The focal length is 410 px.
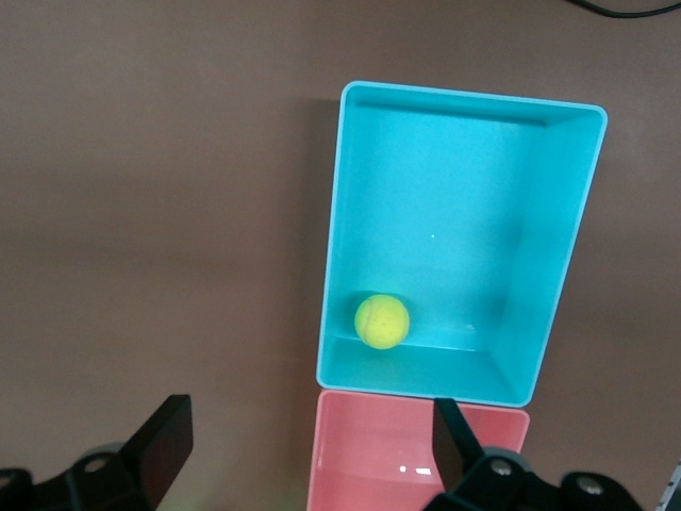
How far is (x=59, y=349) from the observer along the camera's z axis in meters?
0.571

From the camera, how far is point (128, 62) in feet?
1.498

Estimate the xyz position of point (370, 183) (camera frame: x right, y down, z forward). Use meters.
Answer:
(0.033, -0.087, 0.488)

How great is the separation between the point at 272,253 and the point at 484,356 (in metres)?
0.307

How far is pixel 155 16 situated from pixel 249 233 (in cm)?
25.7

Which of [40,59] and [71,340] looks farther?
[71,340]

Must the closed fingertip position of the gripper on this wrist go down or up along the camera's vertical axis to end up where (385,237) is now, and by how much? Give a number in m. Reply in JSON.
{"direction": "up", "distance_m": 0.083}

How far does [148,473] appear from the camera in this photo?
0.116m

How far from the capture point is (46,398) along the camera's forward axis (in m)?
0.597

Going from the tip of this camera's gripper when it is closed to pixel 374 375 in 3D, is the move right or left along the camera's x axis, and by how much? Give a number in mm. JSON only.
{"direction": "right", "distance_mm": 47}

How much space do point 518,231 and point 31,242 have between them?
0.615 metres

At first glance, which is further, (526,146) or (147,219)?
(147,219)

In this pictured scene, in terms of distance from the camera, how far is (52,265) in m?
0.534

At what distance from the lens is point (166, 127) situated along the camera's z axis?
1.564 ft

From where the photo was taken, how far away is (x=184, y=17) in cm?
44.1

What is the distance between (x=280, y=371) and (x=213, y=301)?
13.3 cm

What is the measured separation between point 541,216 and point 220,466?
0.572 meters

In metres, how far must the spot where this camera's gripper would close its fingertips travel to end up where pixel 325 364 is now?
0.326

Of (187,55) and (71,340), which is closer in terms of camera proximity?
(187,55)

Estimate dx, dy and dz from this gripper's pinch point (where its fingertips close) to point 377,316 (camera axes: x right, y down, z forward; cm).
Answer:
(5.1, 1.0, 31.8)

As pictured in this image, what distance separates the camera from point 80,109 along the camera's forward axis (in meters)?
0.474

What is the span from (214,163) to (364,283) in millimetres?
234

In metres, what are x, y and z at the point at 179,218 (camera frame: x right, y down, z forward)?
(-0.203, -0.048, 0.509)

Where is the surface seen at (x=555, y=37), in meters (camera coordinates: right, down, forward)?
(0.227, -0.234, 0.434)

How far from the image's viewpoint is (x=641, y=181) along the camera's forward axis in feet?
1.560
